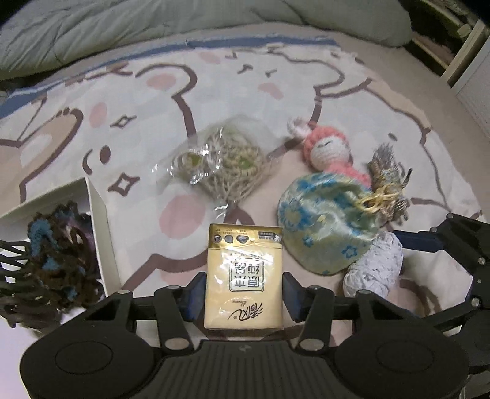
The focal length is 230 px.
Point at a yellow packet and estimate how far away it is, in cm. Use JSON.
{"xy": [244, 286], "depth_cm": 14.1}
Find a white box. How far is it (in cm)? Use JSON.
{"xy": [80, 190], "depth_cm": 16.2}
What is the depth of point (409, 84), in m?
0.465
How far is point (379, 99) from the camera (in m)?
0.346
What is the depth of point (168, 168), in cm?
22.2
